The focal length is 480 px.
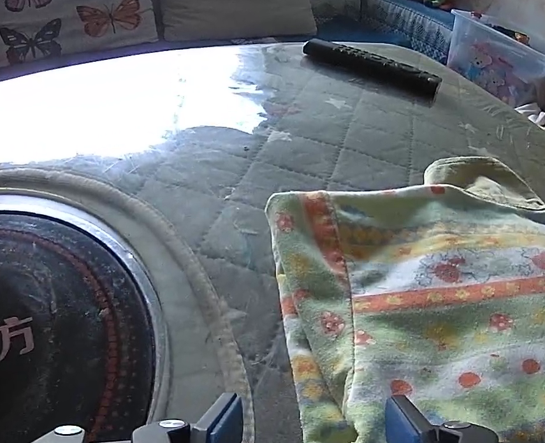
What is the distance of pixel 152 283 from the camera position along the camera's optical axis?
23.3 centimetres

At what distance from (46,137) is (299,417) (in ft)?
0.942

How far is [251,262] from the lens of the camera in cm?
25.0

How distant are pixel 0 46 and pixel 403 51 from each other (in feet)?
4.340

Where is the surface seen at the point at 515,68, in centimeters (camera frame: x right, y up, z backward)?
(74.3, 50.8, -129.8)

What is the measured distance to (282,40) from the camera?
5.515 feet

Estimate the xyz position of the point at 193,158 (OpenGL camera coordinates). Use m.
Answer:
(-0.056, 0.045, -0.330)

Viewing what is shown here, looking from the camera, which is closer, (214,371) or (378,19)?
(214,371)

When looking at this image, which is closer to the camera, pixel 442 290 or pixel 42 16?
pixel 442 290

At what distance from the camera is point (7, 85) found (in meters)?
0.420

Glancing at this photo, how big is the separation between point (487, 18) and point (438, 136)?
4.726ft

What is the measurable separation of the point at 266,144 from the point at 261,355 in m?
0.193

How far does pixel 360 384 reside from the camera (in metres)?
0.168

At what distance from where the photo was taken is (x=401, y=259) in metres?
0.240

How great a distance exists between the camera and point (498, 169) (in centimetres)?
33.8

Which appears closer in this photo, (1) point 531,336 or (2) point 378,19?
(1) point 531,336

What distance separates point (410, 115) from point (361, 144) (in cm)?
10.4

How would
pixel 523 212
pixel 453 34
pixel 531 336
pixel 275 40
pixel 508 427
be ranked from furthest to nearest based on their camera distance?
1. pixel 275 40
2. pixel 453 34
3. pixel 523 212
4. pixel 531 336
5. pixel 508 427

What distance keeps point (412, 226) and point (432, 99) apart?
293 millimetres

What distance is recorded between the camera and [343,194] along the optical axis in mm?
258

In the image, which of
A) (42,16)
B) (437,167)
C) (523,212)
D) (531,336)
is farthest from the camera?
(42,16)

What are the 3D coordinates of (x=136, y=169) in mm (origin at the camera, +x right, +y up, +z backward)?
(-92, 36, -312)

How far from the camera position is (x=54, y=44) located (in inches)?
54.23
